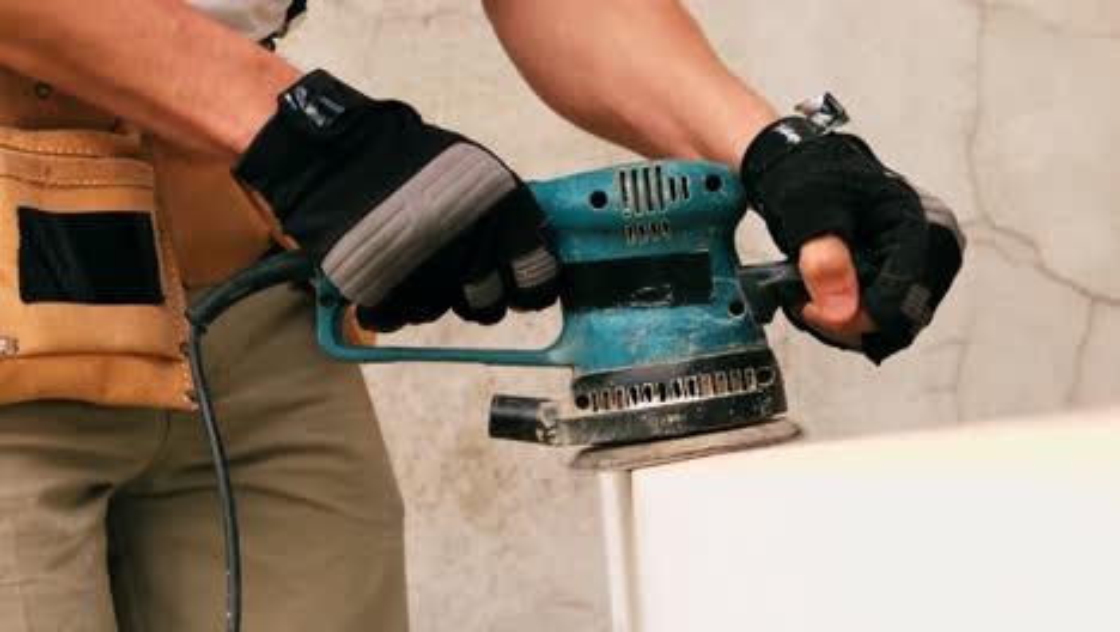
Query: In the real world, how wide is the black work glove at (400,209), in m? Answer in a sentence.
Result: A gripper closing on the black work glove at (400,209) needs an opening of about 0.10 meters.
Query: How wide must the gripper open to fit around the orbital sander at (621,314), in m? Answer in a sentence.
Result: The physical width of the orbital sander at (621,314) comes out to 0.15 meters.
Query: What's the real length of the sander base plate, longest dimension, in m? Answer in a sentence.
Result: A ruler laid along the sander base plate would read about 0.12 meters.
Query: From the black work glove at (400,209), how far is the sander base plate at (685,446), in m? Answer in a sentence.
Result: The estimated distance from the sander base plate at (685,446) to the black work glove at (400,209) is 0.19 meters.
